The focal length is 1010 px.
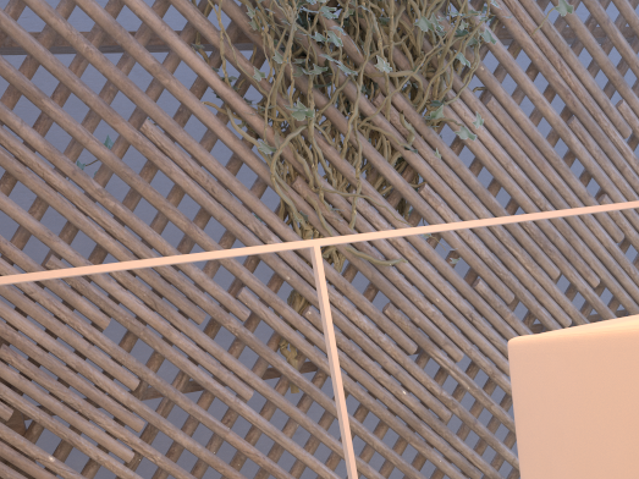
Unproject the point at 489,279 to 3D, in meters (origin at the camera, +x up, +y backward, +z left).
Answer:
(-0.09, -3.16, -0.49)

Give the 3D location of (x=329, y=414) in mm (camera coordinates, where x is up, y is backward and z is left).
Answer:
(-446, -2961, -16)

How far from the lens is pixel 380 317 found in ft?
9.83

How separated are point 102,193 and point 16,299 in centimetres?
32

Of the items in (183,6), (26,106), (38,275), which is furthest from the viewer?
(26,106)

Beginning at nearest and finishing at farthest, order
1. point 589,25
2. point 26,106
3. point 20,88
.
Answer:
point 20,88, point 589,25, point 26,106

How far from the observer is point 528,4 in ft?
10.9

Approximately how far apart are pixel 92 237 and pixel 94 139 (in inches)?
8.2

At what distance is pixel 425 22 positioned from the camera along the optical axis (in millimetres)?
3095

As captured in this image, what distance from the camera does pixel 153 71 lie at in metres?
2.83

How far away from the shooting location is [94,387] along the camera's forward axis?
265 centimetres

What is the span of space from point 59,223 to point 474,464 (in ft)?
6.12

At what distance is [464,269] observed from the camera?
4654 mm

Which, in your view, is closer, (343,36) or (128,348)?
(128,348)

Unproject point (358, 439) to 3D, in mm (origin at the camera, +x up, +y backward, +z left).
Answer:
(-765, -4416, -146)

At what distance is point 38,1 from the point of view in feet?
8.99

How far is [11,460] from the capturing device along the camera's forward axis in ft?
8.32

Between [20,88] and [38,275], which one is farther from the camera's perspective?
[20,88]

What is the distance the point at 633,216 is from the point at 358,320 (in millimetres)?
1010

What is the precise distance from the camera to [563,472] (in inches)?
38.2

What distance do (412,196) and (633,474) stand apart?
2245 millimetres

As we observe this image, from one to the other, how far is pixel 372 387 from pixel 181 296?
569 millimetres

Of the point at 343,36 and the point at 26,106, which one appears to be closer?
the point at 343,36
